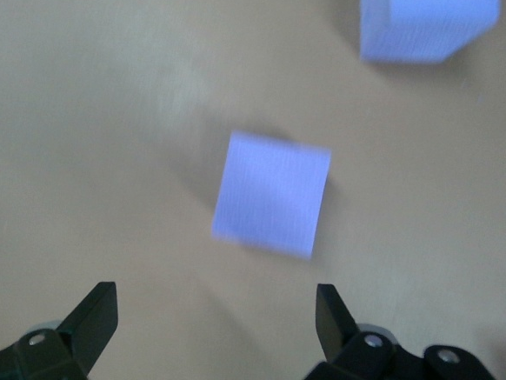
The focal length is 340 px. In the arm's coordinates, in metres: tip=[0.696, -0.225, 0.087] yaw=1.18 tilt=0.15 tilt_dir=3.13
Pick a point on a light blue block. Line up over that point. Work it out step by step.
Light blue block: at (422, 10)
Spot straight below the gripper: (231, 262)
Gap right in the image ≈ 0.119 m
Gap up in the image ≈ 0.157 m
Image right, in the arm's axes = (cos(yaw), sin(yaw)) = (cos(1.18), sin(1.18)) = (0.381, 0.925)
Image up, in the arm's axes = (-sin(yaw), cos(yaw)) = (-0.925, 0.381)
Move = gap right · image right + gap up · image up = 0.119 · (0.381, 0.925) + 0.157 · (-0.925, 0.381) = (-0.100, 0.170) m
Goal = tip + move = (0.696, -0.225) + (-0.100, 0.170) = (0.596, -0.055) m
Distance to move = √((-0.100)² + 0.170²) = 0.197 m
Lined up before moving (within 0.02 m)? 0.197 ≥ 0.02, so no
